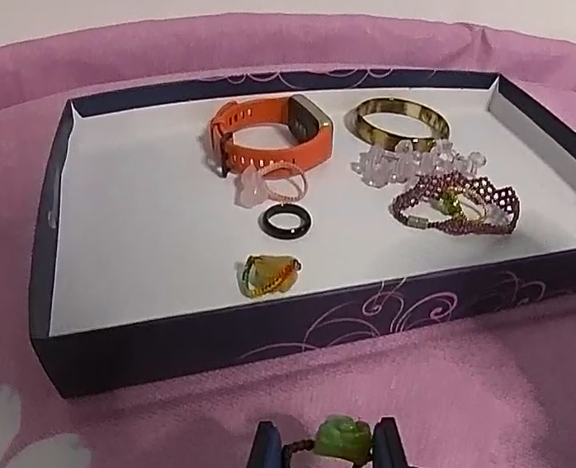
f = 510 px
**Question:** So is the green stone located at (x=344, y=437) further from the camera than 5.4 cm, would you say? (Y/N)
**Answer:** Y.

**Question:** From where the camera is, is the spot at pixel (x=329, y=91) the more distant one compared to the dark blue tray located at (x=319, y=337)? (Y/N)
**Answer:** Y.

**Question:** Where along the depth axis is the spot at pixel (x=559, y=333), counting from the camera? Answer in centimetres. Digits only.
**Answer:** 19.1

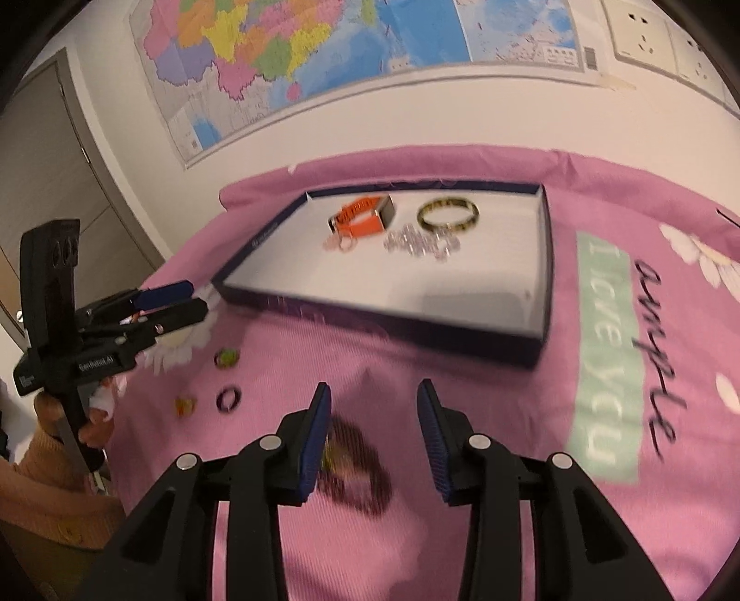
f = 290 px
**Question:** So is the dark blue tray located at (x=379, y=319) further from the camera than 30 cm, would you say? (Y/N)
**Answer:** N.

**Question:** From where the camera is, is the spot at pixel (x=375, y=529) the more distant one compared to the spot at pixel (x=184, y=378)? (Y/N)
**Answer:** N.

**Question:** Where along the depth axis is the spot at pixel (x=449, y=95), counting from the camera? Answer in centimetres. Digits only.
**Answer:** 25.7

